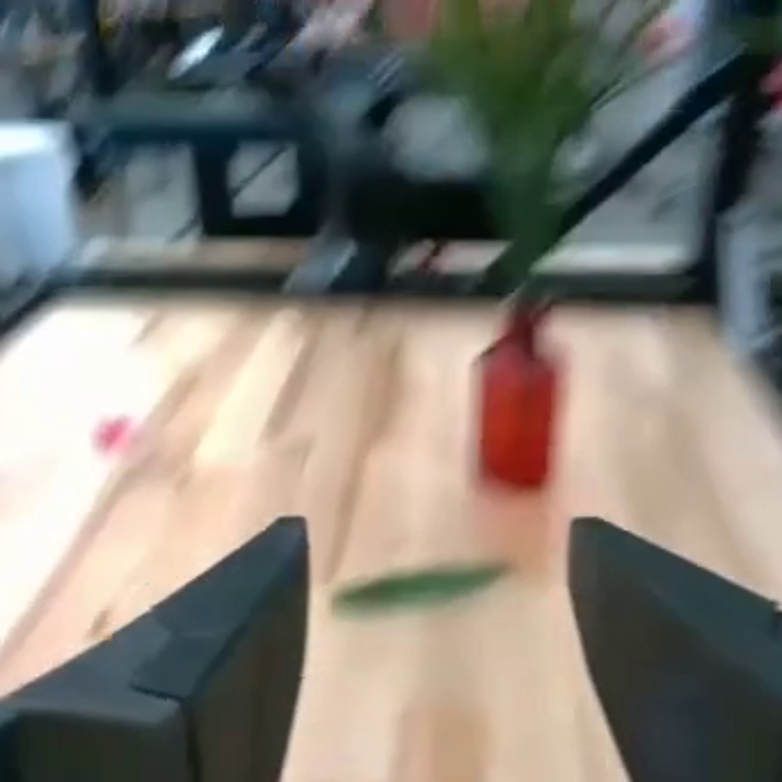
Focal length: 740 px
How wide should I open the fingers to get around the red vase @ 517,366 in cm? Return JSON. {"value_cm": 4.9}
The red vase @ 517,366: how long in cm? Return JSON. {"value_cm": 12.3}
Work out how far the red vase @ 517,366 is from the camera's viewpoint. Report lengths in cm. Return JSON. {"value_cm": 47.5}
